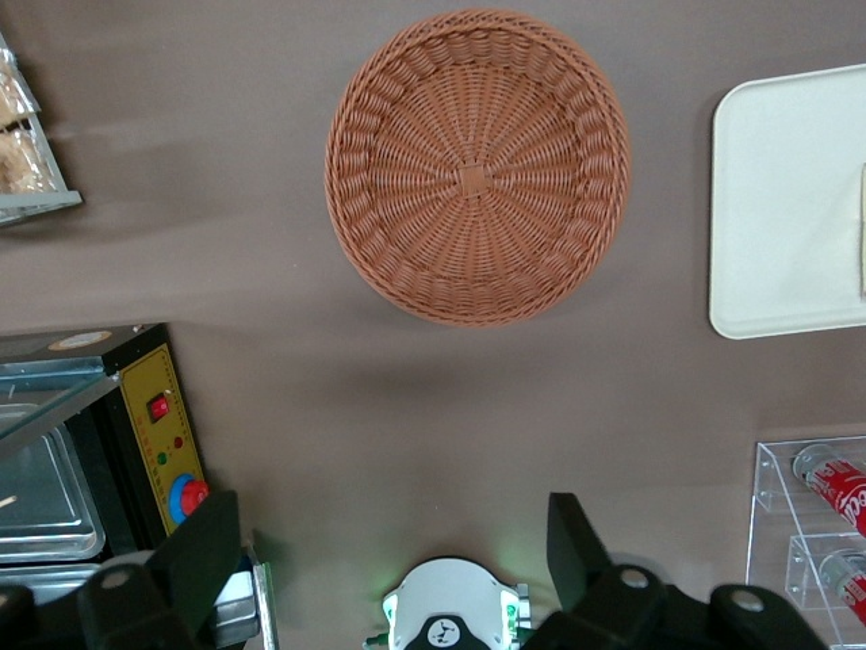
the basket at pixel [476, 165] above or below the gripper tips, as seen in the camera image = Above
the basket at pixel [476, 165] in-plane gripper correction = Right by 56 millimeters / up by 159 millimeters
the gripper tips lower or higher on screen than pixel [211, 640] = Higher
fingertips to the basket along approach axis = 411 millimeters
